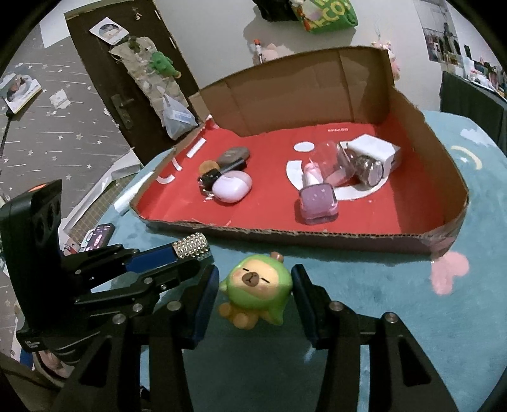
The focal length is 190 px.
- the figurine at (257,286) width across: 1.5 in
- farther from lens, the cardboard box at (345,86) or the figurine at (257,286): the cardboard box
